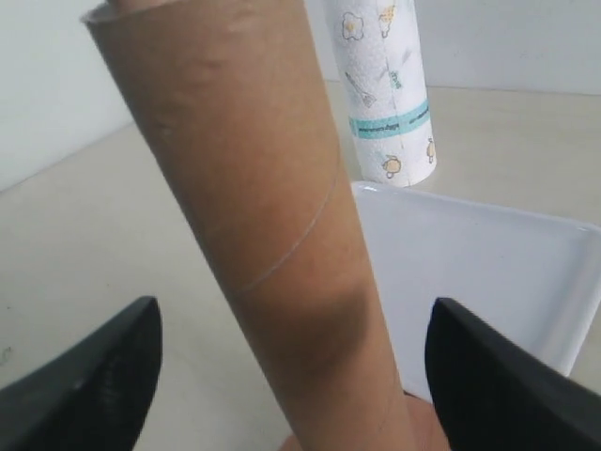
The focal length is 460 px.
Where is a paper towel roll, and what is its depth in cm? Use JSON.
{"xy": [374, 32], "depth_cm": 41.4}
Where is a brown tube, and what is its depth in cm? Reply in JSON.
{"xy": [218, 77], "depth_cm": 9.8}
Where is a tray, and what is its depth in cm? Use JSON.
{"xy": [522, 268], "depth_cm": 35.1}
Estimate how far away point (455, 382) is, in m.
0.101
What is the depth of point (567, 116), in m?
0.519
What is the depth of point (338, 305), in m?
0.139
